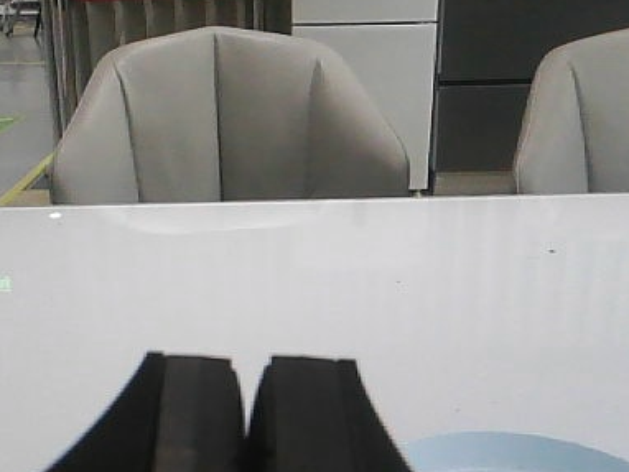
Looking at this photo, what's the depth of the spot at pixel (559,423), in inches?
19 in.
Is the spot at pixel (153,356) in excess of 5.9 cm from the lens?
Yes.
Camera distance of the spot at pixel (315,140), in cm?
115 cm.
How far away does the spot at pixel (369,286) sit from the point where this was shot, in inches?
27 in.
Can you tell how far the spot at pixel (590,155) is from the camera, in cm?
110 cm.
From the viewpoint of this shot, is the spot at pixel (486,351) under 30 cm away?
No.
